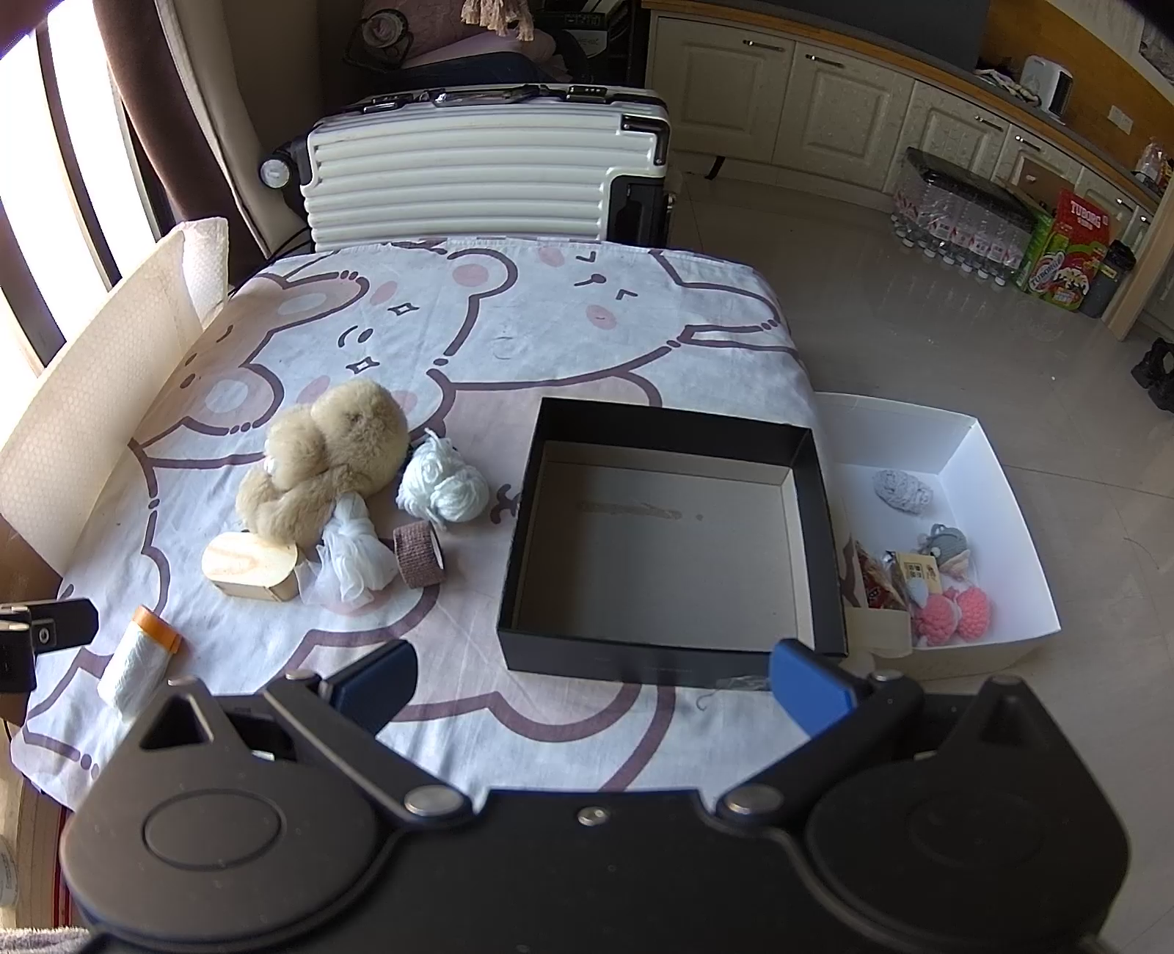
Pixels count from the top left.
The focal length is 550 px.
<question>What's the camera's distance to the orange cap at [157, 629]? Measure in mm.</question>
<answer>It's 296 millimetres away.</answer>
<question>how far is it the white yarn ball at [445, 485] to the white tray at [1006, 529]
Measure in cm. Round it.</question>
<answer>62 centimetres</answer>
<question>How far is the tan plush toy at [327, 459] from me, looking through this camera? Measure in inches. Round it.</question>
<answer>Its depth is about 14 inches.</answer>
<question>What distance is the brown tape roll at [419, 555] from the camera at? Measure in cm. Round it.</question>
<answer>It's about 34 centimetres away.</answer>
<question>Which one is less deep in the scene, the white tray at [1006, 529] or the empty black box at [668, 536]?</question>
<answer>Closer: the empty black box</answer>
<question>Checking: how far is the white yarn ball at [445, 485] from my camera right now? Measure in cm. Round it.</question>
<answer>Roughly 36 centimetres.</answer>
